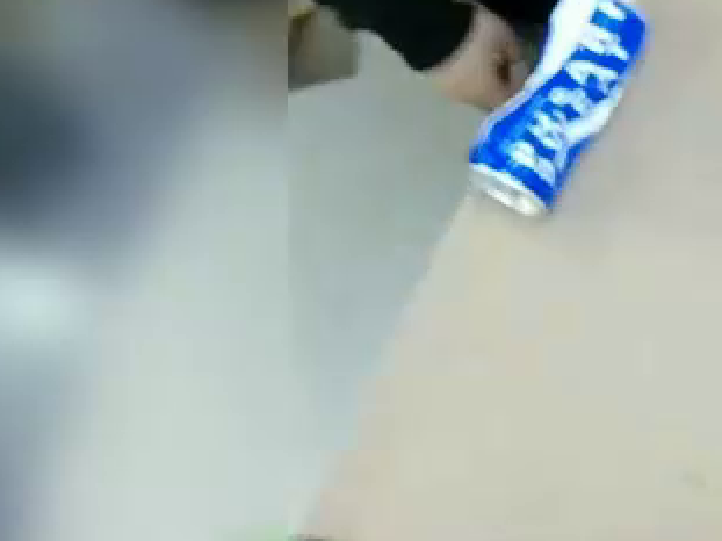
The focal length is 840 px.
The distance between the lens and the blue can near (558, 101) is 442 mm.
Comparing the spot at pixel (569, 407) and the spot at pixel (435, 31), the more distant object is the spot at pixel (435, 31).
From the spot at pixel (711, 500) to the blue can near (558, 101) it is 229 mm.
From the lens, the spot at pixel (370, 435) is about 486 mm away.
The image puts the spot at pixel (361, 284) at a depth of 1536 mm.
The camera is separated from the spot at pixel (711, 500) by 393 mm.
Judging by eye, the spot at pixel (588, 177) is 465 mm from the camera.
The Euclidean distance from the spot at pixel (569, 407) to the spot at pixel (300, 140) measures 1309 mm.
